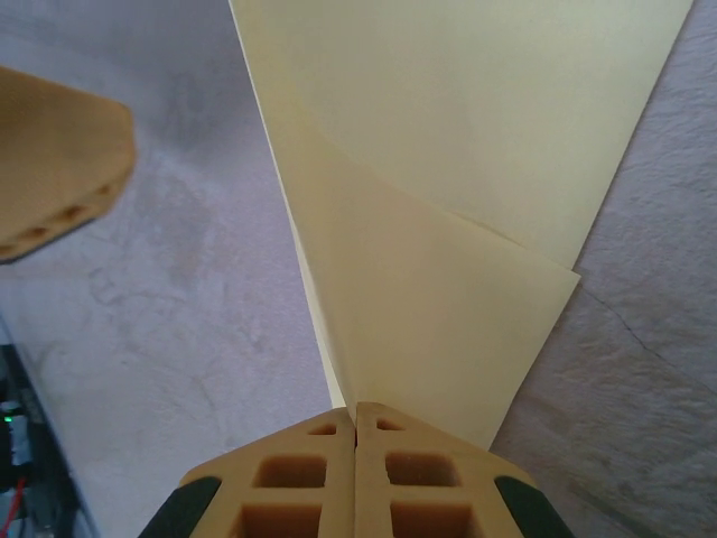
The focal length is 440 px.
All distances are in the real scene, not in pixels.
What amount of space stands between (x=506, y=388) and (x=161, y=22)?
0.663 ft

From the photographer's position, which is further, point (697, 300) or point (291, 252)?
point (291, 252)

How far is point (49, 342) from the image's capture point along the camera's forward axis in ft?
1.053

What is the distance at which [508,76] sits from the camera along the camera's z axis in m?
0.090

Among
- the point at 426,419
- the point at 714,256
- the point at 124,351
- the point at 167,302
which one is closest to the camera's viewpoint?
the point at 714,256

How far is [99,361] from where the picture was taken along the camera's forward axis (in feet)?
0.832

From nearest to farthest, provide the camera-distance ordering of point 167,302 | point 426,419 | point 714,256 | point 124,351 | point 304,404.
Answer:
1. point 714,256
2. point 426,419
3. point 304,404
4. point 167,302
5. point 124,351

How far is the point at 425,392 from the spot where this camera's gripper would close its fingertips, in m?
0.020

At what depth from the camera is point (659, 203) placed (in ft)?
0.243

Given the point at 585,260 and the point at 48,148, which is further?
the point at 48,148

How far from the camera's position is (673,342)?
7.3 cm

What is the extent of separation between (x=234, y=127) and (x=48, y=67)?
0.246 m

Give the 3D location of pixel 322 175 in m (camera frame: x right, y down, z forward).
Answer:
(-0.010, -0.026, 0.126)

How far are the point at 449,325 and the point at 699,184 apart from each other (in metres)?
0.053

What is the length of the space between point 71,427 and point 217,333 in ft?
0.673

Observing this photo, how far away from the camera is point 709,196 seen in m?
0.070

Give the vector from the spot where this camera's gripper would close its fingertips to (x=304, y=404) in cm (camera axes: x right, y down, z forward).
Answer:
(-1.7, 0.8, 4.1)

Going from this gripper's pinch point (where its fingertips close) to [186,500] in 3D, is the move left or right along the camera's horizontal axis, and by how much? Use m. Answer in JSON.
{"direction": "left", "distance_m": 0.023}

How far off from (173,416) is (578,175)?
185 millimetres

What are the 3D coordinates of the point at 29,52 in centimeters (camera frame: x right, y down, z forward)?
(-25.1, -16.5, 33.7)

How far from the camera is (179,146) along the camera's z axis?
0.183 meters

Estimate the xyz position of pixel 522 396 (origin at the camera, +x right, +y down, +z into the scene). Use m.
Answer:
(0.034, 0.027, 0.090)

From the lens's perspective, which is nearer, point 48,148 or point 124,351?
point 48,148

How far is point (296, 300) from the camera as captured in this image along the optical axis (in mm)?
136

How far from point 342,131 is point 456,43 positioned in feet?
0.123

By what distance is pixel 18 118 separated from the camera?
0.105 m

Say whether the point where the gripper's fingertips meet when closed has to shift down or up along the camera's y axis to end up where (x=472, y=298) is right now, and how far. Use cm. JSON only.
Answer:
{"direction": "up", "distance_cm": 2.7}
